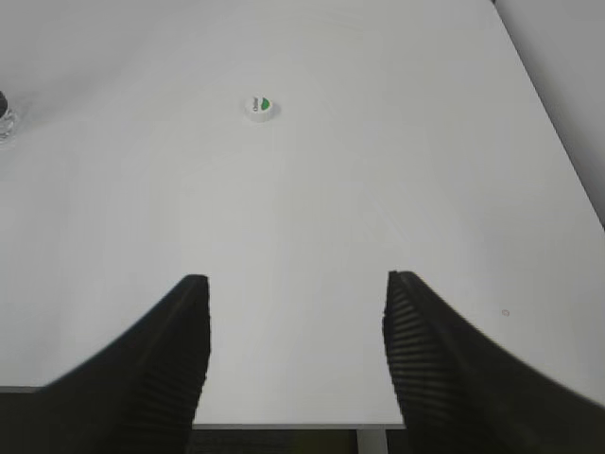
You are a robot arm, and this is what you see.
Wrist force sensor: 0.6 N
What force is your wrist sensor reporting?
My wrist sensor is reporting 0.6 N.
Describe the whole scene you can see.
A smooth, pale tabletop fills most of the view, with a small round white object marked with green and dark print near the top. Something clear and black is partly cut off at the left edge. Two dark gripper fingers reach in from the bottom.
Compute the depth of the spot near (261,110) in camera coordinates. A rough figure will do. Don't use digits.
Five hundred four millimetres
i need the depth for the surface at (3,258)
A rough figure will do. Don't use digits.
Three hundred eighty-one millimetres
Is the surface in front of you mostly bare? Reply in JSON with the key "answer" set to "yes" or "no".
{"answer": "yes"}
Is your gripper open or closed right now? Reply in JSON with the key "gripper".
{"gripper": "open"}
